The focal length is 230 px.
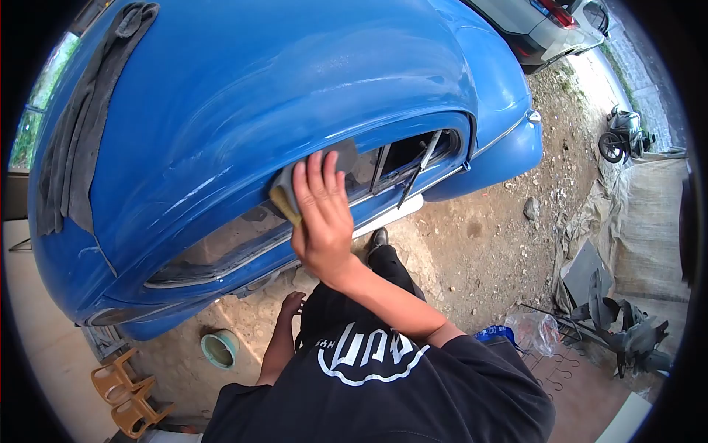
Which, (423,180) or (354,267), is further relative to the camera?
(423,180)

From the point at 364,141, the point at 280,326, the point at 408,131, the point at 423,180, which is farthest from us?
the point at 423,180

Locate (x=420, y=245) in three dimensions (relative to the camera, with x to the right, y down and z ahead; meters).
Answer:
(0.469, 0.101, 1.507)

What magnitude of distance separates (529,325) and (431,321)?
1758 mm

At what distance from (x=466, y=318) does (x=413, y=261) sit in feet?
2.400

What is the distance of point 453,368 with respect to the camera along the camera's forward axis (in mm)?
221

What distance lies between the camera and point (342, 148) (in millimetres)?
237

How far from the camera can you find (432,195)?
135.6cm

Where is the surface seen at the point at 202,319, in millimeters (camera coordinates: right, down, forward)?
(-1200, 715, 1420)

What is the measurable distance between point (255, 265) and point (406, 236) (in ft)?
3.652

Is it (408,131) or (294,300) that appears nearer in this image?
(408,131)

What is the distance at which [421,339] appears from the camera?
13.30 inches

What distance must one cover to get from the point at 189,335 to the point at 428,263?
2.028 m

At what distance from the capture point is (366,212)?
2.020 ft

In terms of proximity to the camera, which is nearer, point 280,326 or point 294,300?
point 280,326

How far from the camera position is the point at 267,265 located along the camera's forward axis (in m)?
0.613

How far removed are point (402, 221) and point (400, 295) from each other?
121.8 cm

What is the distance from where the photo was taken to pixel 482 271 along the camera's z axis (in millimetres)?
1575

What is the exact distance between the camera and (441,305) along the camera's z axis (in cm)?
153.2

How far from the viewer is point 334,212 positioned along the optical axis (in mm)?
254

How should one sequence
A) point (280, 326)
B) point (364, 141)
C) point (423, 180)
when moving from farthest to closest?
point (423, 180) → point (280, 326) → point (364, 141)

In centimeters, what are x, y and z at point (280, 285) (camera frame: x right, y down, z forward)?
(-48.4, 37.3, 145.3)

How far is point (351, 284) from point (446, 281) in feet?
4.817
